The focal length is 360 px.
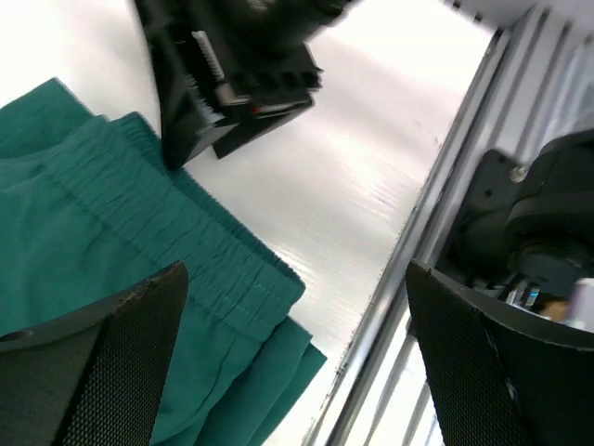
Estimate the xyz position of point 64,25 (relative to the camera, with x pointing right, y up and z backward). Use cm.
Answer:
(-20.1, 16.6, -31.3)

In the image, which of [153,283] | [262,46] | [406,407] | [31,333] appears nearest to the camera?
[31,333]

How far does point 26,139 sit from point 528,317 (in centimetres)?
32.7

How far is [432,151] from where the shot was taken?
0.35 meters

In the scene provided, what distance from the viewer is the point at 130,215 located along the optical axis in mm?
231

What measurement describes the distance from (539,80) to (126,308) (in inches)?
17.88

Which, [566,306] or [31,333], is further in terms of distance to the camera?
[566,306]

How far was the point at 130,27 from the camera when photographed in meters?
0.32

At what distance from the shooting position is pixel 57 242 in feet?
0.72

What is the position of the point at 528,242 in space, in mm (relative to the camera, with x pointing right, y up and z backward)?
(142, -14, -223)

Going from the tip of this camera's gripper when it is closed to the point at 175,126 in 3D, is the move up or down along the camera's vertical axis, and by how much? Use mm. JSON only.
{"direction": "up", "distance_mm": 73}

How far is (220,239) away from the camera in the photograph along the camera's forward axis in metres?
0.24

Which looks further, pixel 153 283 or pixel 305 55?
pixel 305 55

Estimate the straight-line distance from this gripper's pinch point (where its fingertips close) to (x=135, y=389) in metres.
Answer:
0.07

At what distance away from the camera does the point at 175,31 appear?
0.613ft

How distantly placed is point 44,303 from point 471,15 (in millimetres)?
508

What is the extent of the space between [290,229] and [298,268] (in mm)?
33

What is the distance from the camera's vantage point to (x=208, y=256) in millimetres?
234

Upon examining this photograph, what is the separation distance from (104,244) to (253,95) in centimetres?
13.4

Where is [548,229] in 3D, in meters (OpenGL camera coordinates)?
(0.148, -0.005, -0.214)

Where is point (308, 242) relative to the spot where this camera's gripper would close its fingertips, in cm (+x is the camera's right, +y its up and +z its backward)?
(1.0, -0.1, -15.6)

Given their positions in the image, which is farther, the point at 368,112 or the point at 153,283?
the point at 368,112

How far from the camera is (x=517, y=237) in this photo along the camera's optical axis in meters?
0.23

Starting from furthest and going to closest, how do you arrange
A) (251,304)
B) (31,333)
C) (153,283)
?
(251,304), (153,283), (31,333)

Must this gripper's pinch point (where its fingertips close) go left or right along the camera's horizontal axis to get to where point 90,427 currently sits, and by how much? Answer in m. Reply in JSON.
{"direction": "left", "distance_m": 0.046}

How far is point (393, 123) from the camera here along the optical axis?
1.143 ft
